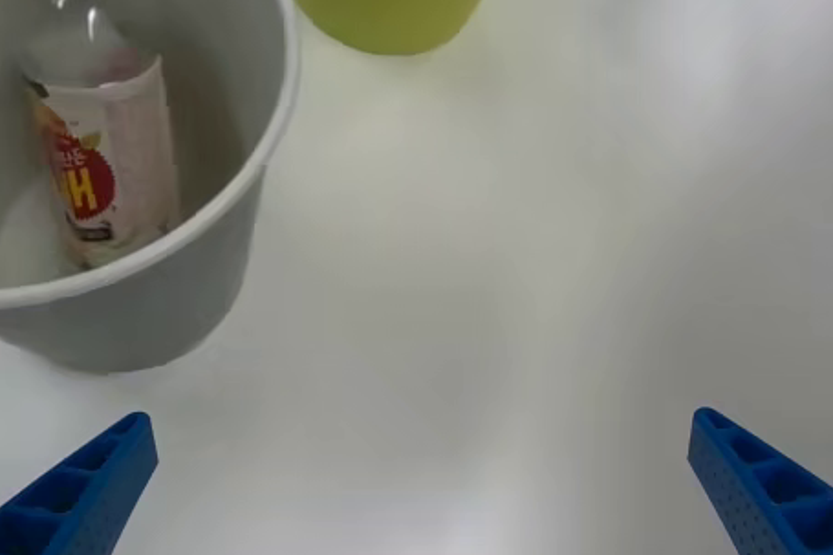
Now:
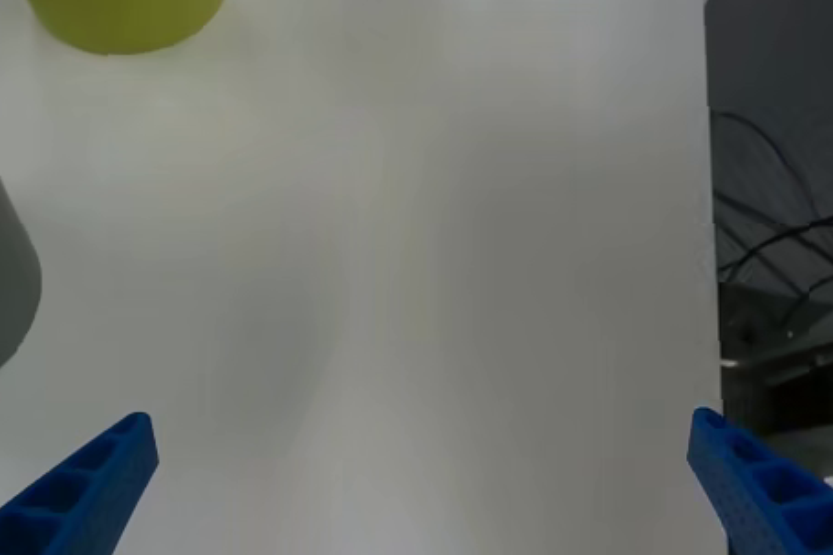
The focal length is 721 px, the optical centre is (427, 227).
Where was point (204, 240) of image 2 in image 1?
[400, 274]
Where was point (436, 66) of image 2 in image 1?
[653, 154]
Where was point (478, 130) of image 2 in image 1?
[678, 237]
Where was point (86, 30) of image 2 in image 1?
[340, 21]
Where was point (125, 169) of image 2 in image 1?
[342, 175]
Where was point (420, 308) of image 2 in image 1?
[583, 407]
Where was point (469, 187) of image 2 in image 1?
[656, 295]
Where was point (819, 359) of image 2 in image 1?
out of view
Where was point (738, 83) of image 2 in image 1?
out of view
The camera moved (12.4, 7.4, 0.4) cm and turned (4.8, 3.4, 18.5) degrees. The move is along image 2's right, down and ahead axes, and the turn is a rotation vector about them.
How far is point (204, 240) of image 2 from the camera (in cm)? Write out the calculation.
Same point in image 1: (400, 274)
Lens distortion: small
Corrected for the turn = (400, 274) rotated by (-4.8, -3.4, -18.5) degrees = (384, 348)
Parallax in x = 384 - 204 = 180 px
Pixels from centre = 384 - 427 = -43 px
Depth = (focal length · move right - pixels from centre · move ahead) / parallax = (721 · 12.4 - (-43) · 0.4) / 180 = (8940.4 - (-17.2)) / 180 = 8957.6 / 180 = 49.8 cm
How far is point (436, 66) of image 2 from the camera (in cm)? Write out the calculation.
Same point in image 1: (653, 154)
Lens distortion: small
Corrected for the turn = (653, 154) rotated by (-4.8, -3.4, -18.5) degrees = (582, 155)
Parallax in x = 582 - 436 = 146 px
Pixels from centre = 582 - 427 = 155 px
Depth = (focal length · move right - pixels from centre · move ahead) / parallax = (721 · 12.4 - 155 · 0.4) / 146 = (8940.4 - 62) / 146 = 8878.4 / 146 = 60.8 cm
